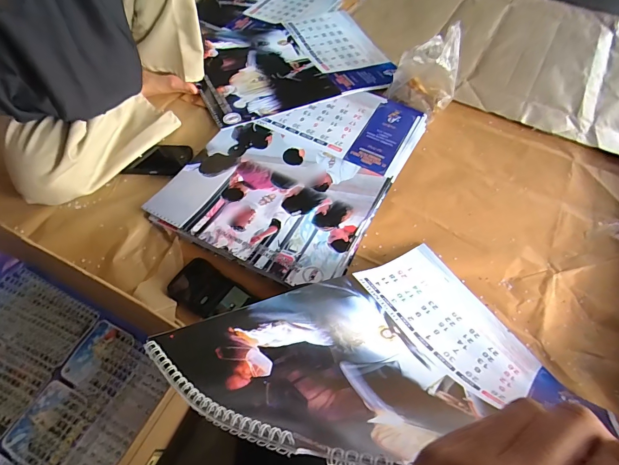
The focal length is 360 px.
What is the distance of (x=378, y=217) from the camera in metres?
0.718

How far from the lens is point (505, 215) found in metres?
0.734

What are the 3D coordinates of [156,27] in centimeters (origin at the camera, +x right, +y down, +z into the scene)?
(-33.6, -44.8, 77.9)

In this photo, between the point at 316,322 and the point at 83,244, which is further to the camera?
the point at 83,244

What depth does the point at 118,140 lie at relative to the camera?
78.6 centimetres

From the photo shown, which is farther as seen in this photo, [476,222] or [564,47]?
[564,47]

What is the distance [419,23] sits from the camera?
1126 mm

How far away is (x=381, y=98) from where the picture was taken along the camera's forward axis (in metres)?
0.881

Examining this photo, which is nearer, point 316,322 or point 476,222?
point 316,322

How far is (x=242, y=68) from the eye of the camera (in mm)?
936

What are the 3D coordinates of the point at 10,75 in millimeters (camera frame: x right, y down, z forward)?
(-461, -241, 548)

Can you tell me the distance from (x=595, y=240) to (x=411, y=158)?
39.6 cm

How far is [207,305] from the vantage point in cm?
59.9

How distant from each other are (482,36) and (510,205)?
64.2 cm

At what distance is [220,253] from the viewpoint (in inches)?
25.71

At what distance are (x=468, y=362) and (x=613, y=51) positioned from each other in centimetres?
105.5

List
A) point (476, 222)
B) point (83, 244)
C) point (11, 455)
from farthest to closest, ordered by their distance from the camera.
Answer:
point (476, 222) → point (83, 244) → point (11, 455)

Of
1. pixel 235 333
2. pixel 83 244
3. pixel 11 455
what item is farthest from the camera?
pixel 83 244

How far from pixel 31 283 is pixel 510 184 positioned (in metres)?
0.941

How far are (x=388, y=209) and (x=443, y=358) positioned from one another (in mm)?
326

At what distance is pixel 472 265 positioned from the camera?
26.46 inches

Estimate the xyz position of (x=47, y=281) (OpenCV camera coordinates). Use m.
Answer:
(-0.434, 0.081, 0.587)

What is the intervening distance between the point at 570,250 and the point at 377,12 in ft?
3.036
